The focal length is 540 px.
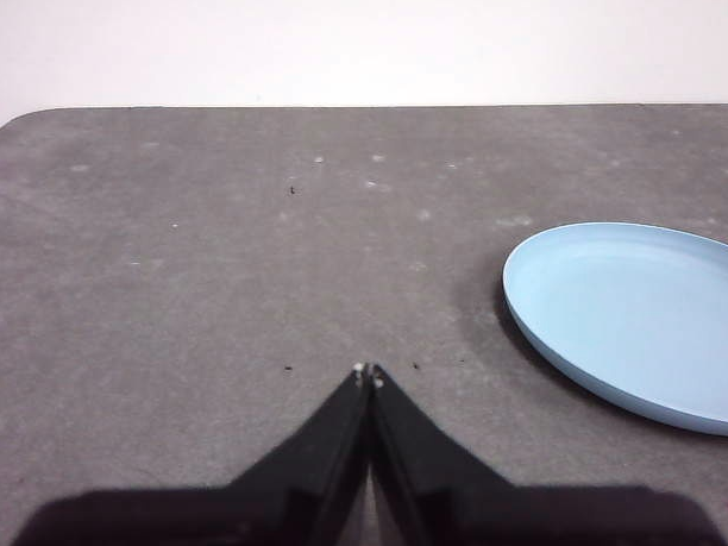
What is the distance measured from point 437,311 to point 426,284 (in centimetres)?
3.2

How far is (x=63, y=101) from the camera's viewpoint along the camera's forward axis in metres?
0.717

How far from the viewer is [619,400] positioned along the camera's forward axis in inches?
10.74

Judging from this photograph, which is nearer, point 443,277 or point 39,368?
point 39,368

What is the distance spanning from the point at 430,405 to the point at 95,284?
24.3cm

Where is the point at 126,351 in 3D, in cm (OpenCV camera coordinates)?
(-13.8, 4.6, 31.6)

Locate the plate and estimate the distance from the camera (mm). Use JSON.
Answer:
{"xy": [638, 319], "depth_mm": 347}

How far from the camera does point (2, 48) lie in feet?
2.214

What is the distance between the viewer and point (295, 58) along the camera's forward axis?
72.1 cm

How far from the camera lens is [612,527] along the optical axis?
5.2 centimetres

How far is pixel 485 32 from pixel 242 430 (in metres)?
0.650

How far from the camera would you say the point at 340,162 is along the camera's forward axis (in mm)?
583

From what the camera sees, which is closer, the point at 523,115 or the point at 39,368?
the point at 39,368

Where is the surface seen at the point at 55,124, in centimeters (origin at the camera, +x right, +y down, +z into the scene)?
(-37.7, -18.2, 66.7)

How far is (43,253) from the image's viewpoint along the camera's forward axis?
0.405 meters

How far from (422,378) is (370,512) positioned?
87 mm

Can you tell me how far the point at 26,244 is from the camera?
0.416 meters

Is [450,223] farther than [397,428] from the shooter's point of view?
Yes
